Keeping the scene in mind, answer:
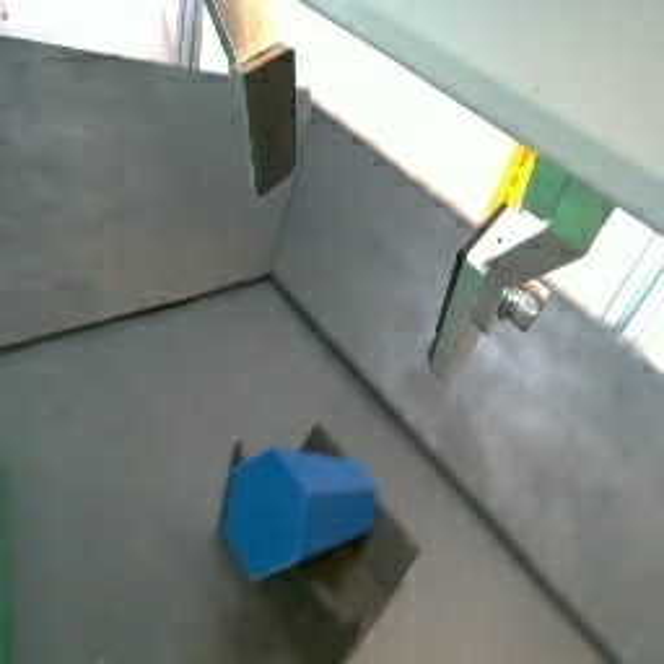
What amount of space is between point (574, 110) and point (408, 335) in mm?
432

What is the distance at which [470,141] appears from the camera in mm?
570

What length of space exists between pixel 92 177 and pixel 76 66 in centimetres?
8.3

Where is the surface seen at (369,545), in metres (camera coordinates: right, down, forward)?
(0.037, 0.130, 0.333)

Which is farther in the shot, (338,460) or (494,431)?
(494,431)

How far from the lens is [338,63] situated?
0.672 meters

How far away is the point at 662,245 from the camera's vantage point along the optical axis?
0.446m

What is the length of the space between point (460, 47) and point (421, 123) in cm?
58.2

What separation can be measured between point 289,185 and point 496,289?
528 millimetres

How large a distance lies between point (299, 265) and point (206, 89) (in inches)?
7.94

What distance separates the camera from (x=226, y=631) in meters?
0.276

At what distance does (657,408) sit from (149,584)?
47.7cm

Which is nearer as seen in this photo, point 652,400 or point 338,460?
point 338,460

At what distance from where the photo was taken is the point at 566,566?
38.3 centimetres

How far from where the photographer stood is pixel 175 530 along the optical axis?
0.308m

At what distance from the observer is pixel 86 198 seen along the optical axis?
401 mm

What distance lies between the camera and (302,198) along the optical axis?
0.588 metres

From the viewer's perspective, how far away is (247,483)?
0.216 metres

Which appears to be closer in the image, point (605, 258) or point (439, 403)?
point (439, 403)

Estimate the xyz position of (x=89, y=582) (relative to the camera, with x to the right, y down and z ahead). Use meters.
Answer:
(-0.156, 0.124, 0.268)

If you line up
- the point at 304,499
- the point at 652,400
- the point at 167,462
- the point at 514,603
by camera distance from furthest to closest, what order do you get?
the point at 652,400 → the point at 514,603 → the point at 167,462 → the point at 304,499

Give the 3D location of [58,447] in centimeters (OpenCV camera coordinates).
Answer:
(-21.1, 6.7, 31.9)

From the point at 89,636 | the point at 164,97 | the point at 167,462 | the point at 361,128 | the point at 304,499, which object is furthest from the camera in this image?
the point at 361,128
